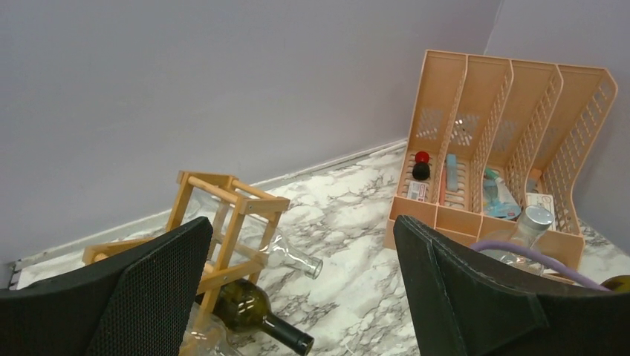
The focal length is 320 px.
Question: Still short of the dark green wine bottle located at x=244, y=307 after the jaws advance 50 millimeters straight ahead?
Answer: Yes

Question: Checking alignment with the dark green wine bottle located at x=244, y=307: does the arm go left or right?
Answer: left

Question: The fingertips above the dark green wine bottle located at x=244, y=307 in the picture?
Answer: Yes

